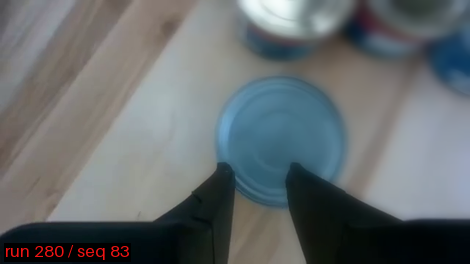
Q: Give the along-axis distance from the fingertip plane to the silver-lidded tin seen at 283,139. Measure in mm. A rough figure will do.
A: 48
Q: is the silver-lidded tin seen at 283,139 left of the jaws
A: Nope.
